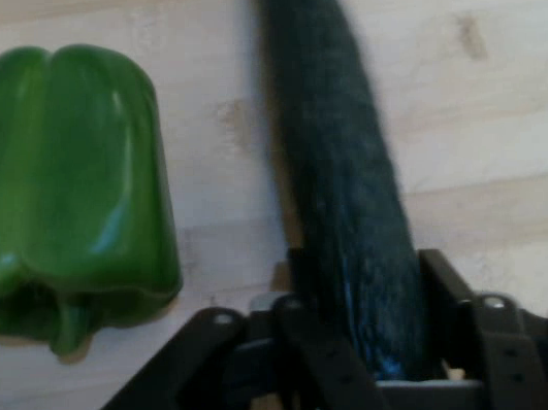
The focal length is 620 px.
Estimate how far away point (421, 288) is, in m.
0.159
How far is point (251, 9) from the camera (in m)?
0.253
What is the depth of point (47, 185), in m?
0.163
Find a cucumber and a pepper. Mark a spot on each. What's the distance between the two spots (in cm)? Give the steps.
Cucumber: at (333, 135), depth: about 16.8 cm
Pepper: at (49, 186), depth: about 16.3 cm
Gap in the image plane: about 7.6 cm
Depth gap = 16.8 - 16.3 = 0.5 cm
Straight-line distance = sqrt(gap in the image plane^2 + depth gap^2) = sqrt(7.6^2 + 0.5^2) = 7.6 cm
